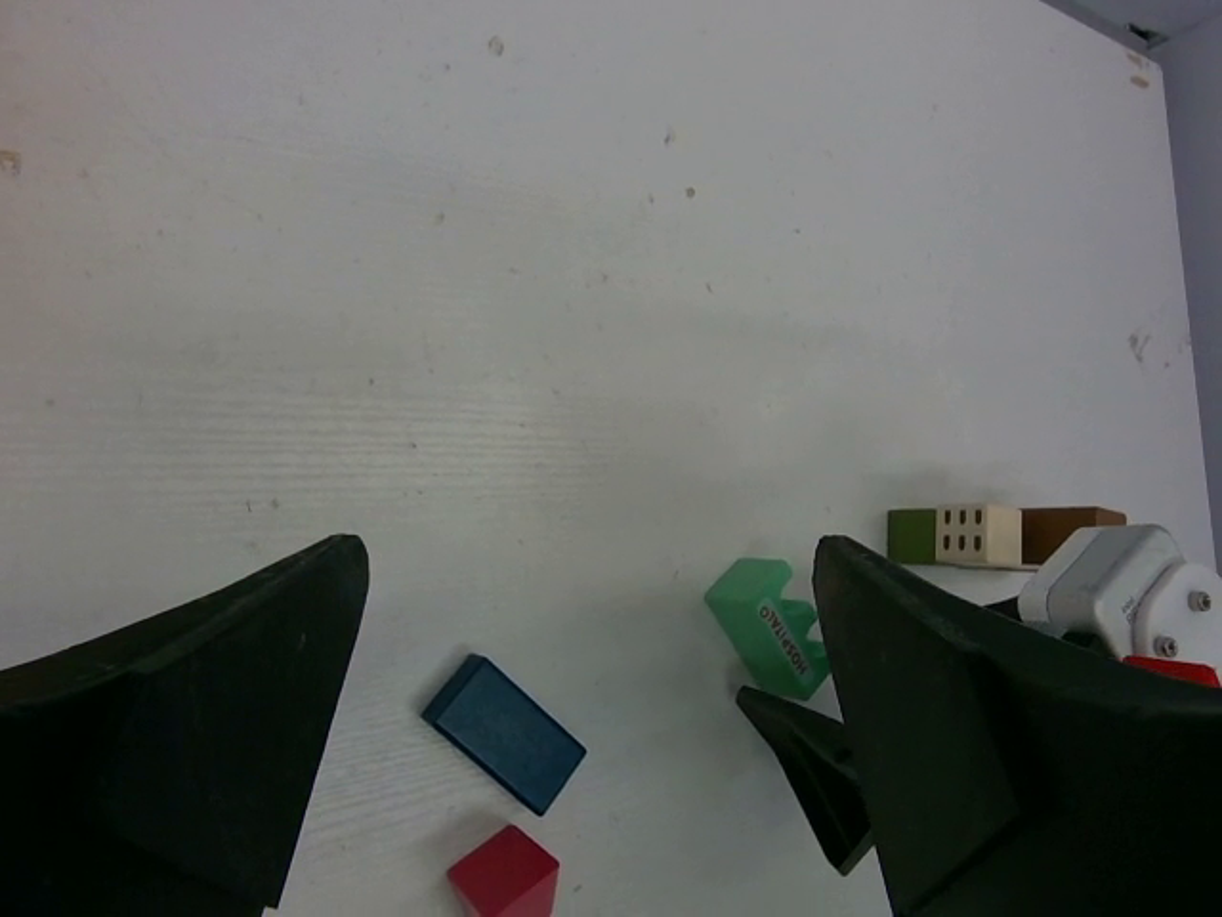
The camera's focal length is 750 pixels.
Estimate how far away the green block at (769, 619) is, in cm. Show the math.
True span ≈ 6.9 cm
Endpoints: (735, 564), (814, 690)
Span in pixels = √((814 - 735)² + (690 - 564)²) = 149 px
Depth = focal length · true span / span in pixels = 750 · 6.9 / 149 = 34.7 cm
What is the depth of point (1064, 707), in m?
0.067
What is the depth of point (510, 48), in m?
0.318
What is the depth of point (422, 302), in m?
0.289
